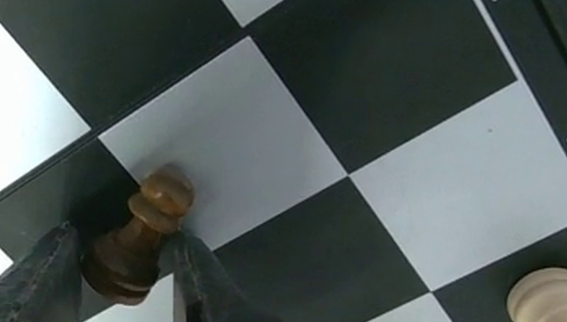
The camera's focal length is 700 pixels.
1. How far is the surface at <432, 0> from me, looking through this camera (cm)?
Roughly 12.8 cm.
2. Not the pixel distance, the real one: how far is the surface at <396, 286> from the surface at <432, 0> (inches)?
Somewhere around 2.5 in.
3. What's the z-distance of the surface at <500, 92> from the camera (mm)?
The camera is 138 mm from the surface at <500, 92>.
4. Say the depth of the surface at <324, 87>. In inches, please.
About 5.3 in from the camera.
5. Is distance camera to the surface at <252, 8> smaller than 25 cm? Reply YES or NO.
YES
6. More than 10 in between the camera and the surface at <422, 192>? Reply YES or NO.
NO
